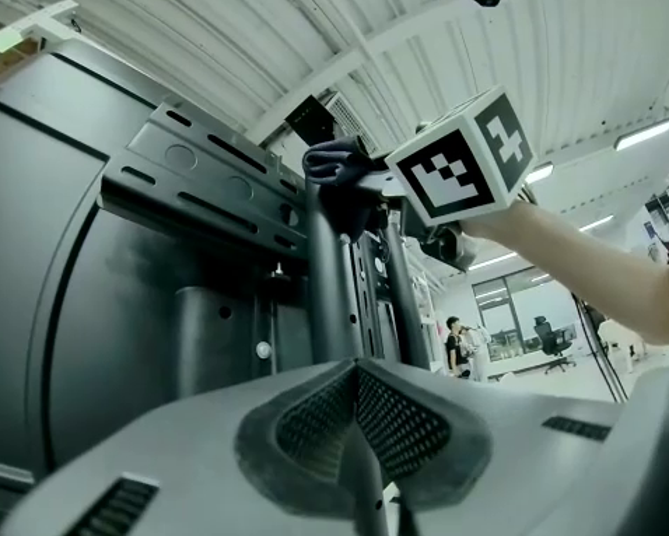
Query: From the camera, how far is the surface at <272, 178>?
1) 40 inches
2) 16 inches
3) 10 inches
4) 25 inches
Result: 3) 10 inches
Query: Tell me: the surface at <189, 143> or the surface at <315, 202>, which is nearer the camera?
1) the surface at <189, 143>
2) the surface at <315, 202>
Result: 1) the surface at <189, 143>
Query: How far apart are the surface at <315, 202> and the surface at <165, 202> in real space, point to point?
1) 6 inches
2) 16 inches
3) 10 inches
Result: 1) 6 inches
